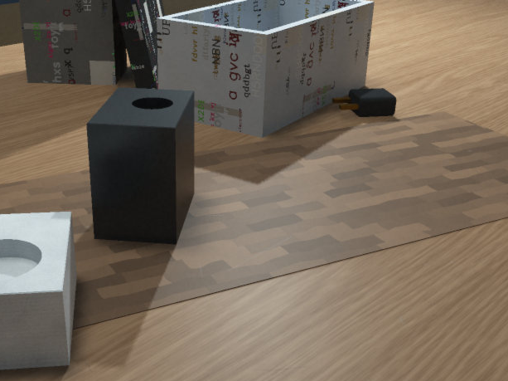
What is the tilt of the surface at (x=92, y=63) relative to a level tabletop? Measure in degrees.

90

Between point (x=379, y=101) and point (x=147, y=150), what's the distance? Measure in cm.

34.3

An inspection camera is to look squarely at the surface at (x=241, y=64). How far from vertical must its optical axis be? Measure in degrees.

90

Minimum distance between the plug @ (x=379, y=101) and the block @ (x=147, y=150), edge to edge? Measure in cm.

23.7

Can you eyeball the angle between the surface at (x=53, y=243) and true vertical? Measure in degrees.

90

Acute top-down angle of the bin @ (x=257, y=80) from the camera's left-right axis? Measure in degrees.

58

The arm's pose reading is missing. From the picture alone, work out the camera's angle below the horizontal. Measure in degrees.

24

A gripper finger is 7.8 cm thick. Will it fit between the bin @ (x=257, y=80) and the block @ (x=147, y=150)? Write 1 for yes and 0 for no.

1

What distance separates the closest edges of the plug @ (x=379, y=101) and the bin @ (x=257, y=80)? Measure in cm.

1.1

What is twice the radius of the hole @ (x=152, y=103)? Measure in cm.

2.7

